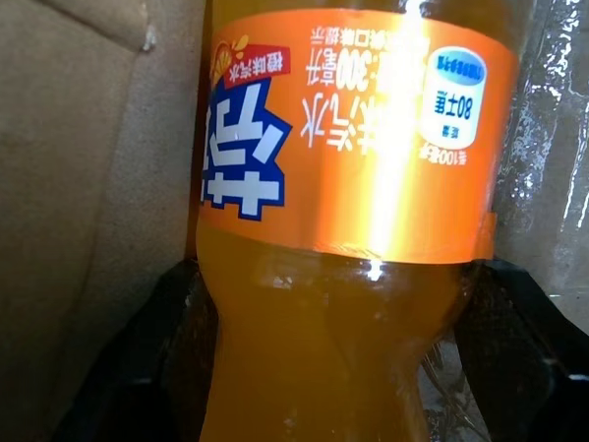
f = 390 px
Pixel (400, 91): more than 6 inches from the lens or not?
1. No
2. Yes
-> 1.
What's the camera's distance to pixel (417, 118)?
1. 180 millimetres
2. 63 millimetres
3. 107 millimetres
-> 2.
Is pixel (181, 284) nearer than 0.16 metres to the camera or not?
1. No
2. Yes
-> 2.
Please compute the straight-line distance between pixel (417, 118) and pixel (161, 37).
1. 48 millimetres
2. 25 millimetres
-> 1.
